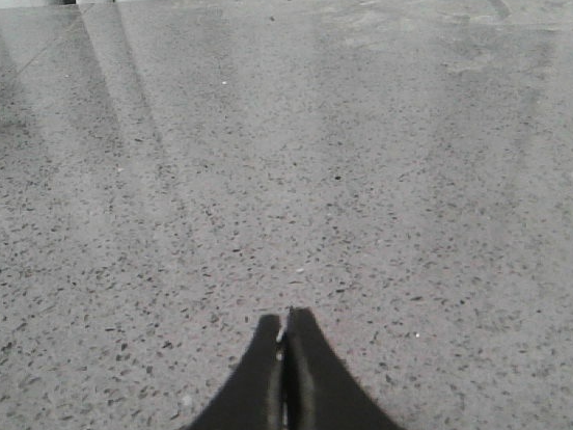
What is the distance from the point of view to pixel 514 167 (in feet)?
0.866

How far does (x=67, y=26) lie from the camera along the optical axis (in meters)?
0.522

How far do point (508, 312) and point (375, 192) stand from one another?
88 mm

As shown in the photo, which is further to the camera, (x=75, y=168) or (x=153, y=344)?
(x=75, y=168)

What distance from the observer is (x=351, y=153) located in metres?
0.284

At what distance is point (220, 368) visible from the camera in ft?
0.562

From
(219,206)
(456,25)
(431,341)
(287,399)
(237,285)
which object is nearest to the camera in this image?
(287,399)

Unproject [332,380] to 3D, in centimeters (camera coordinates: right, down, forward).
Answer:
(0.7, 2.7, 8.3)

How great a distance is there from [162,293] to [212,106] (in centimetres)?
17.9

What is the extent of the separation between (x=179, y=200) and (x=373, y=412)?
195 mm

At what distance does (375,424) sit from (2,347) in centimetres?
16.1

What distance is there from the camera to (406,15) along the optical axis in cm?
49.8

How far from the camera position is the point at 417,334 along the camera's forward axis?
0.179m

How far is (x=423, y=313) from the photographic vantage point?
187 mm

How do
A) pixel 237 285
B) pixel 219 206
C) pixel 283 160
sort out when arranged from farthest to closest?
pixel 283 160 > pixel 219 206 > pixel 237 285

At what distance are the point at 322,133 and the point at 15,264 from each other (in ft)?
0.580

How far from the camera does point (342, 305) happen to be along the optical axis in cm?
19.1

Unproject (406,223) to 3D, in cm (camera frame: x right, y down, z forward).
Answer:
(5.4, 0.4, 23.0)

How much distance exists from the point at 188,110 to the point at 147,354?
0.204m

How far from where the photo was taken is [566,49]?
1.311ft

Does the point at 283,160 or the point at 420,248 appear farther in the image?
the point at 283,160

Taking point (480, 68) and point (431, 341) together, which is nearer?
point (431, 341)

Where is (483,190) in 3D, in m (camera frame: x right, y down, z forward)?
(0.095, -0.012, 0.249)
